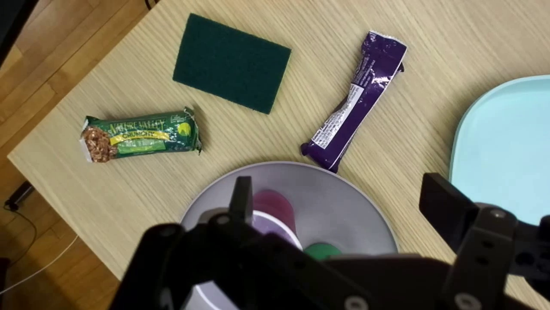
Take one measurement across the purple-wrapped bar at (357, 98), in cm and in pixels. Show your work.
Physical size: about 14.1 cm
Edge pixels: (319, 164), (393, 38)
Size in the image = sqrt((393 - 319)^2 + (164 - 38)^2) = 146 px
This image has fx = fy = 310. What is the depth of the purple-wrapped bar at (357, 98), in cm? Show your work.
Distance from the camera = focal length * physical size / size in the image = 310 * 14.1 / 146 = 29.9 cm
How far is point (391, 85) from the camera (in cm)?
32.6
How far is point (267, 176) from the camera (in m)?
0.348
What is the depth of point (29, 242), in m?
1.297
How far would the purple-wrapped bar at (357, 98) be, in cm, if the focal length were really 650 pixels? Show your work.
Distance from the camera = focal length * physical size / size in the image = 650 * 14.1 / 146 = 62.8 cm
